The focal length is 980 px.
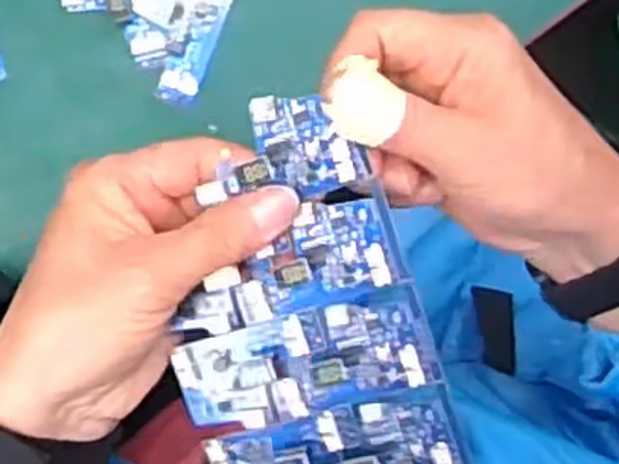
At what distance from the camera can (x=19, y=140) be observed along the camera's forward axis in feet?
1.353

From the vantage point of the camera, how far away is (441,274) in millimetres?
554

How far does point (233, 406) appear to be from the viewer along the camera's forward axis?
1.200 ft

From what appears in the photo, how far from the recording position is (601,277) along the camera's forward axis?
37.3 cm

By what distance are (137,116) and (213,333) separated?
10.8 centimetres

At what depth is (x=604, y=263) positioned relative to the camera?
1.213 ft

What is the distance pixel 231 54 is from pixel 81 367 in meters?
0.159

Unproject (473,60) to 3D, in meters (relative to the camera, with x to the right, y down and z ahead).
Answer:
(0.056, -0.059, 0.342)

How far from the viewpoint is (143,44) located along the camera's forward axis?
16.24 inches

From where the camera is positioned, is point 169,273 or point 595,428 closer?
point 169,273

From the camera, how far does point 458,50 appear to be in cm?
34.3

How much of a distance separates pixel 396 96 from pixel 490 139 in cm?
3.5

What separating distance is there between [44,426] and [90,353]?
0.116ft

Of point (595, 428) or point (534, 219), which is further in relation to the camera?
point (595, 428)

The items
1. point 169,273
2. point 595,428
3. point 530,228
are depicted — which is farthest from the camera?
point 595,428

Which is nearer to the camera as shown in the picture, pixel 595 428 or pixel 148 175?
pixel 148 175

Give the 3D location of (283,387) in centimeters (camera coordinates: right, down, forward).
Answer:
(-1.0, 5.7, 36.0)

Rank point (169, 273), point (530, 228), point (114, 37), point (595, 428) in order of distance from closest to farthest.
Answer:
point (169, 273)
point (530, 228)
point (114, 37)
point (595, 428)

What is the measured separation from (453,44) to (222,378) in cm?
14.6

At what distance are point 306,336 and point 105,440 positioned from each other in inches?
3.31

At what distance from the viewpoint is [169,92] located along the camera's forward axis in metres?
0.414

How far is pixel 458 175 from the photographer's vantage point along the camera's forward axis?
33.9 cm

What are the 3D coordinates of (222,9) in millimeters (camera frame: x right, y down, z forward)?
(-36, -92, 416)
